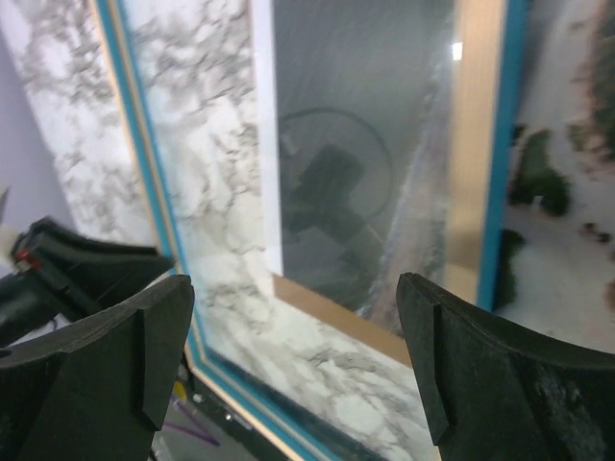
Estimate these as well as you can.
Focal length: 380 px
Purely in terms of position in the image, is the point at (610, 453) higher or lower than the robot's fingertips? lower
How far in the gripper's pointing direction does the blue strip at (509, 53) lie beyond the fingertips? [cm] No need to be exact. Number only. 5
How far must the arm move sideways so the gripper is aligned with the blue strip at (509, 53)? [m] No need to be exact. right: 0.08
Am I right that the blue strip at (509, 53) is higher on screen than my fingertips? yes
